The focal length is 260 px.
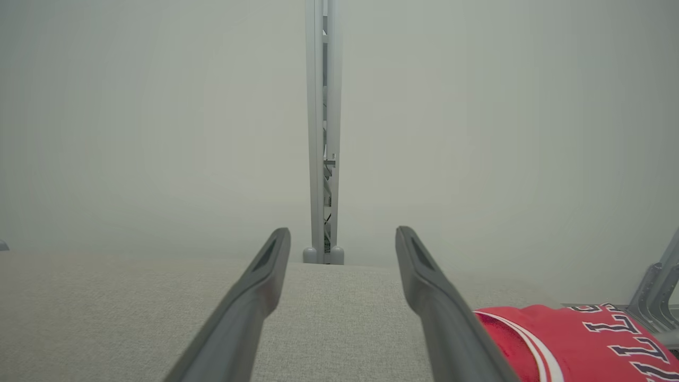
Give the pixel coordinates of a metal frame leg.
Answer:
(658, 287)

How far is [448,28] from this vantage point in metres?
0.543

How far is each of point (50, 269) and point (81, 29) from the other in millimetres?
543

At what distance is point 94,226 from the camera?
720 millimetres

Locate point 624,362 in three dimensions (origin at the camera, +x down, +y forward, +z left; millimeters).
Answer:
(125, 200, -235)

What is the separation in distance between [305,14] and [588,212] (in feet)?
2.739

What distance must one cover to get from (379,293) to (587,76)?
670mm

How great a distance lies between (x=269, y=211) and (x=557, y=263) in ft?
2.641

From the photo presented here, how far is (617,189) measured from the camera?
62.7 cm

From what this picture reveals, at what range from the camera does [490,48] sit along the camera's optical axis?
54.8 cm

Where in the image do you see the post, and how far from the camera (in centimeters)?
(316, 133), 62.9 centimeters

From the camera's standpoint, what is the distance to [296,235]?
28.22 inches

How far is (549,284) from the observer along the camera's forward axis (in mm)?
730

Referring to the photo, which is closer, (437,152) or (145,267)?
(145,267)

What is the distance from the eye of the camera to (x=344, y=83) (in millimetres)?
591

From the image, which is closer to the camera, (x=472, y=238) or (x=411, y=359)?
(x=411, y=359)

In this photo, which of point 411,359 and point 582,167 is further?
point 582,167

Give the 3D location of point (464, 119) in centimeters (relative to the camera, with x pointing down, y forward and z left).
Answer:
(-21.1, 59.8, -28.9)

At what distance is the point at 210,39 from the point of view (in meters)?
0.566

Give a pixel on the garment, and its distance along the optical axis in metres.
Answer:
[578,341], 0.219 metres
